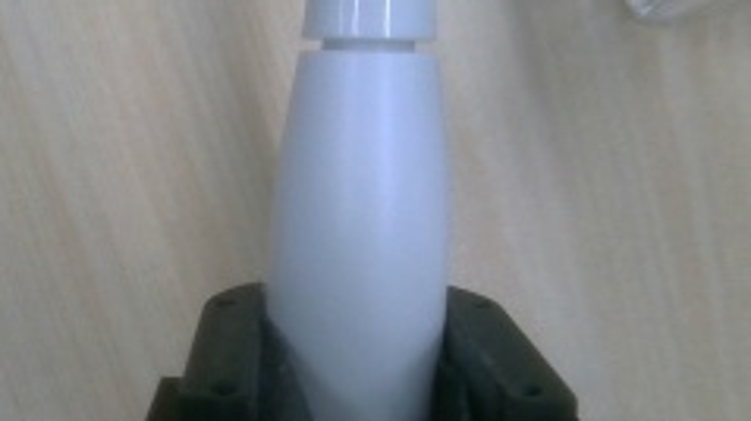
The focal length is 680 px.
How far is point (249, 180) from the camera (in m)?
0.14
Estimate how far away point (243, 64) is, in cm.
13.3
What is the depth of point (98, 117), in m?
0.13
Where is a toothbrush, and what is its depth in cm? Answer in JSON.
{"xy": [353, 287], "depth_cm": 8.4}
